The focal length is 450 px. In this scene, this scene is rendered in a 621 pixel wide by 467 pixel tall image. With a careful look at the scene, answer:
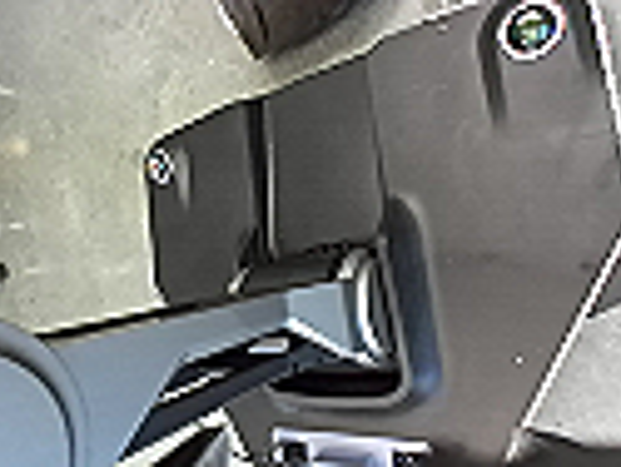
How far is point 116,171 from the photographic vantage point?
3.913ft

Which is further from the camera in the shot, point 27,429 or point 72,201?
point 72,201

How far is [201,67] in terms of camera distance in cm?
99.5

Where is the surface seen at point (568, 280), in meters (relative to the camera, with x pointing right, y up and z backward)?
(0.235, -0.043, -0.407)

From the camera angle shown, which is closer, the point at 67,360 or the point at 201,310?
the point at 67,360

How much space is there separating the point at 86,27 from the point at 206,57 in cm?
43.8

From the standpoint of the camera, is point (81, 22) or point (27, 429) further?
point (81, 22)

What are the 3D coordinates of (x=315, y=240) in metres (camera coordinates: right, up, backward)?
(0.007, -0.010, -0.594)

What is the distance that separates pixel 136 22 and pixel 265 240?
779mm

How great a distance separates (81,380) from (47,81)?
1.375 m

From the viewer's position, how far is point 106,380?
21.8 centimetres

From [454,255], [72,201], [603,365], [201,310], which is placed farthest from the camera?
[72,201]

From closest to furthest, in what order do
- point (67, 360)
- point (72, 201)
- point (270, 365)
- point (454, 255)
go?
point (67, 360)
point (270, 365)
point (454, 255)
point (72, 201)

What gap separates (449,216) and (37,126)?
53.26 inches

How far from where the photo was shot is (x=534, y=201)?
0.426m

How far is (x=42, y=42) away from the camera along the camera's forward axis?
129.1 cm

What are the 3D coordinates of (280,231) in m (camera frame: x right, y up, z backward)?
(-0.041, 0.003, -0.629)

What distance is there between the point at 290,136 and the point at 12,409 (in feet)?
1.680

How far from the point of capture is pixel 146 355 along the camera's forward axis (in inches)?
9.27

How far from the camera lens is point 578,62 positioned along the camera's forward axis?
1.333 ft

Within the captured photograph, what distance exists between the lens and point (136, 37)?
3.567 ft

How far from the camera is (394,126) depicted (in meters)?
0.500

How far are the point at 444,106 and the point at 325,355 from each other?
285 mm
